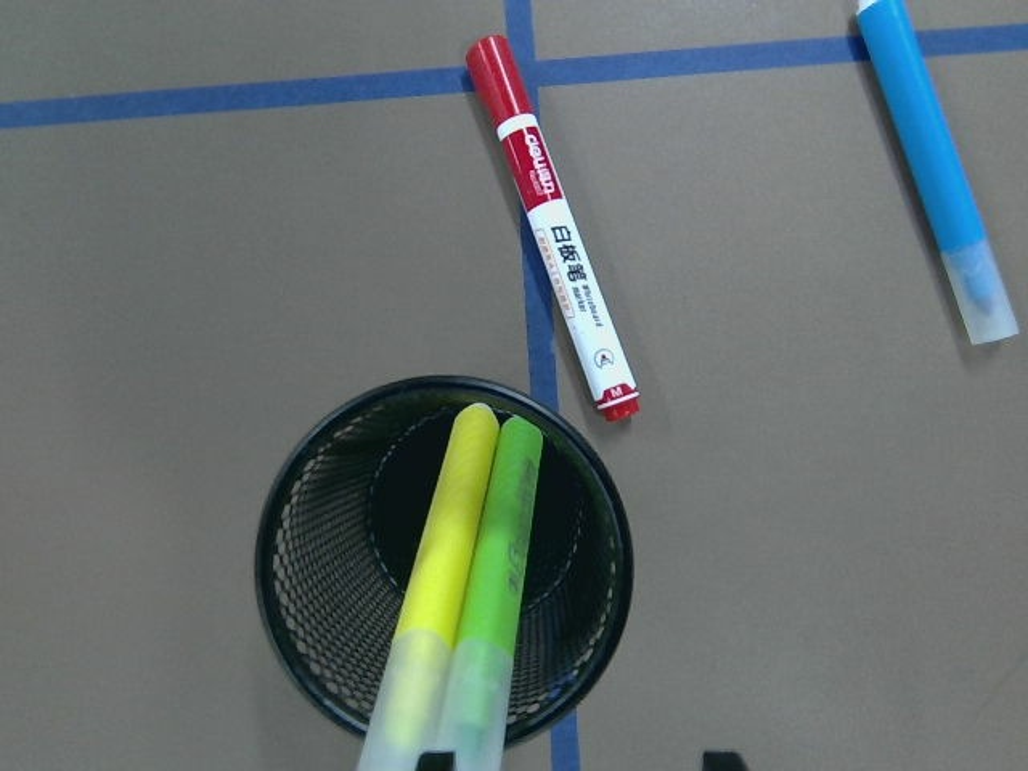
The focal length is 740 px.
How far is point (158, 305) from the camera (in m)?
0.28
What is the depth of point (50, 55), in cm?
28.2
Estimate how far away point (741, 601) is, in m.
0.27
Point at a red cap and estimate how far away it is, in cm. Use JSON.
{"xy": [498, 81], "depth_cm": 26.5}
